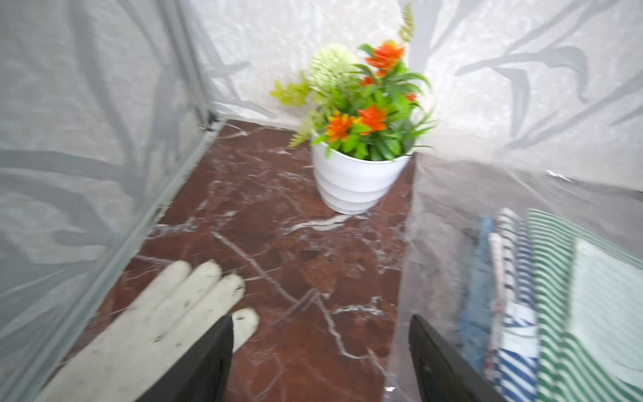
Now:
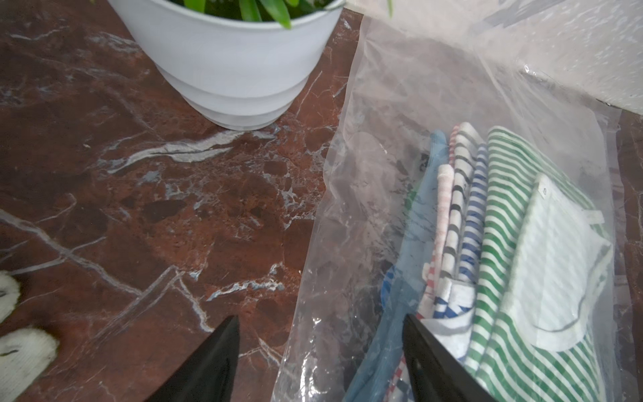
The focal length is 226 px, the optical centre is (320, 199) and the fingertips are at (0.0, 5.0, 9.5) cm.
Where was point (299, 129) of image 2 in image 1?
[383, 214]
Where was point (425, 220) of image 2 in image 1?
[485, 271]
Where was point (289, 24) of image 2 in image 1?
[393, 161]
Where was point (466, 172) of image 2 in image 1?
[512, 238]
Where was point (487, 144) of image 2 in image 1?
[525, 220]
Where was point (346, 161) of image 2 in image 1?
[419, 233]
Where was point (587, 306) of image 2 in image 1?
out of view
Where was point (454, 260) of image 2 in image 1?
[514, 293]
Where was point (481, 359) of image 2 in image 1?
[556, 365]
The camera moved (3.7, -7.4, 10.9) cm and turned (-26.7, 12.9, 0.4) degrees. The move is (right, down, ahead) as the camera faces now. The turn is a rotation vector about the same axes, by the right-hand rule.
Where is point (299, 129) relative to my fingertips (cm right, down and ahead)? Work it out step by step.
Match in image 1: (383, 214)
Lens distortion: small
Corrected for the turn = (383, 214) rotated by (26.7, -12.9, -0.4) degrees = (332, 104)
Shift in x = 332 − 299 = 33 px
Pixels from centre = 332 − 320 = 12 px
Depth = (focal length × move right − pixels from centre × move ahead) / shift = (226 × 3.7 − 12 × 10.9) / 33 = (836.2 − 130.8) / 33 = 705.4 / 33 = 21.4 cm
Right of the camera ≈ -2.0 cm
Down from the camera ≈ -6.2 cm
From the fingertips = (right, down, depth) − fingertips = (-2.0, -6.2, 21.4) − (0.0, 5.0, 9.5) = (-2.0, -11.2, 11.9) cm
Between the fingers? no
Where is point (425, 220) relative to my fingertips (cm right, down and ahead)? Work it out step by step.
Match in image 1: (485, 271)
Lens distortion: small
Corrected for the turn = (485, 271) rotated by (26.7, -12.9, -0.4) degrees = (413, 160)
Shift in y = 160 − 220 = -60 px
Pixels from centre = 160 − 199 = -39 px
Depth = (focal length × move down − pixels from centre × move ahead) / shift = (226 × (-7.4) − (-39) × 10.9) / (-60) = (-1672.4 − (-425.1)) / (-60) = -1247.3 / (-60) = 20.8 cm
Right of the camera = (x − centre x) × depth / focal length = (425 − 320) × 20.8 / 226 = 9.7 cm
Down from the camera = (y − centre y) × depth / focal length = (220 − 199) × 20.8 / 226 = 1.9 cm
From the fingertips = (right, down, depth) − fingertips = (9.7, 1.9, 20.8) − (0.0, 5.0, 9.5) = (9.7, -3.1, 11.3) cm
Between the fingers? no
